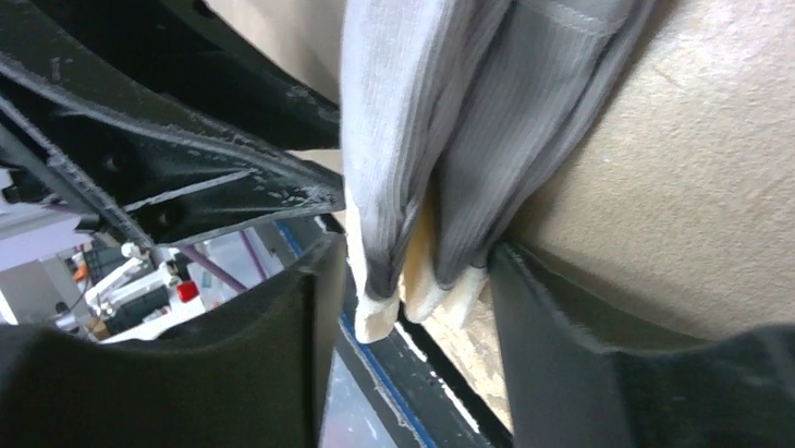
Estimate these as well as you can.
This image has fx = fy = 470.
Estimate the distance from the fingertips to the ribbed grey cloth seen at (496, 12). Answer in mm. Answer: About 77 millimeters
